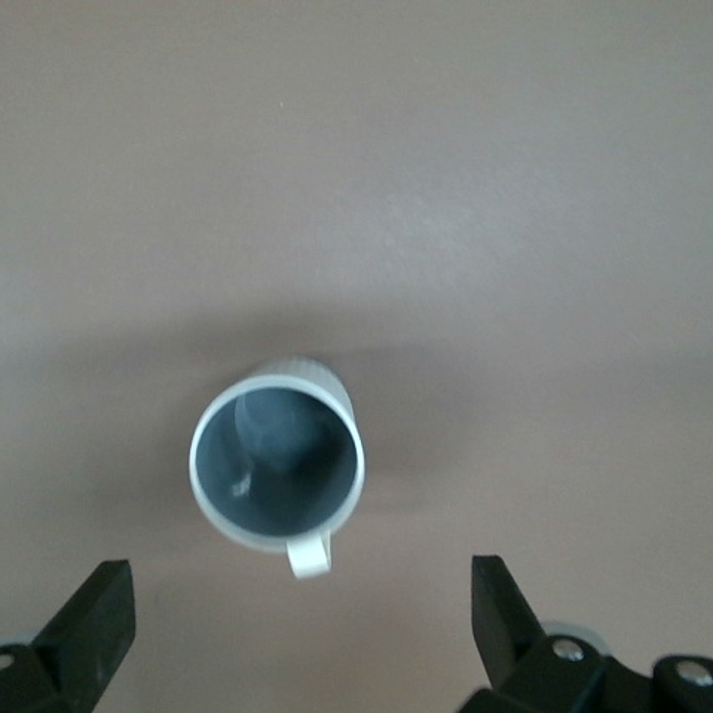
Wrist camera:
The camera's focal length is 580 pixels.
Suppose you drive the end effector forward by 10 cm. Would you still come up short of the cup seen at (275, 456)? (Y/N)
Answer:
Y
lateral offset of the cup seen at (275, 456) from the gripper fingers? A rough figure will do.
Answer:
Just about 1 in to the left.
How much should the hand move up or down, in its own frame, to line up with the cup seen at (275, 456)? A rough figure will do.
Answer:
Move the gripper 1 in down.
